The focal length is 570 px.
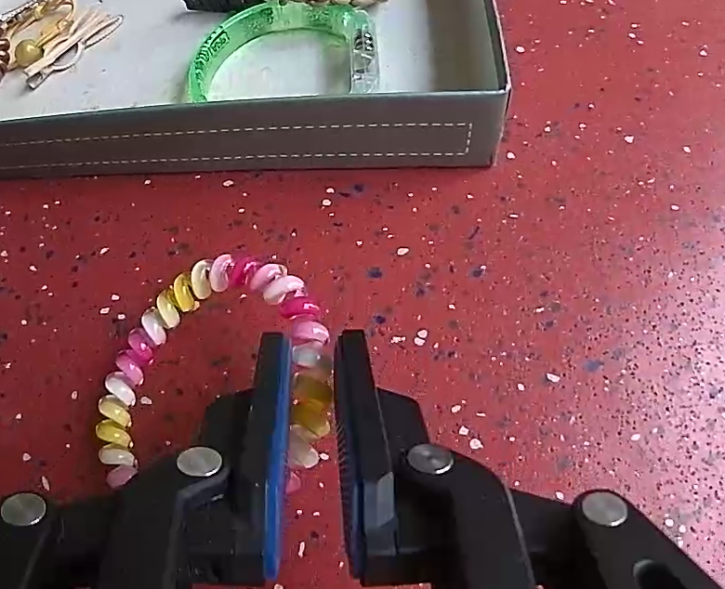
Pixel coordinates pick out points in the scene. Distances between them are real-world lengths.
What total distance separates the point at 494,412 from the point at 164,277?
11.0 centimetres

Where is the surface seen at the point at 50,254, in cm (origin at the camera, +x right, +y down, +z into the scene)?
(-11.2, -1.2, 18.4)

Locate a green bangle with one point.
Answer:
[277,38]

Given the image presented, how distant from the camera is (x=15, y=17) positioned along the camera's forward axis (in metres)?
0.230

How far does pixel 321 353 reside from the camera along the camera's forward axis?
0.424 feet

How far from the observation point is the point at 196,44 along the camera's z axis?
0.221 m

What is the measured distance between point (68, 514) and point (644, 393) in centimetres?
15.1

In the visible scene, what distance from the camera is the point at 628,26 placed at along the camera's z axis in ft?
0.728

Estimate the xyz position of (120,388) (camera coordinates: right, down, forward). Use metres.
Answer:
(-0.063, 0.027, 0.141)

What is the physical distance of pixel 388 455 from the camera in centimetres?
8.2

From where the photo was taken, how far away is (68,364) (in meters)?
0.166

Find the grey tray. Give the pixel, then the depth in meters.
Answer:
[175, 140], 0.177 meters

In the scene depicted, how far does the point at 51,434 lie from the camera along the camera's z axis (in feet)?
0.512

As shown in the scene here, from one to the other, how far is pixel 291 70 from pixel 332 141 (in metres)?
0.053

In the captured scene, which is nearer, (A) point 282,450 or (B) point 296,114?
(A) point 282,450

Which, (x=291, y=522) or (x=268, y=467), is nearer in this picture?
(x=268, y=467)

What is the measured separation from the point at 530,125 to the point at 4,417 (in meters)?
0.210

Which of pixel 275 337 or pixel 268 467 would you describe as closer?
pixel 268 467

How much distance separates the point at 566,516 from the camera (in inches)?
2.92
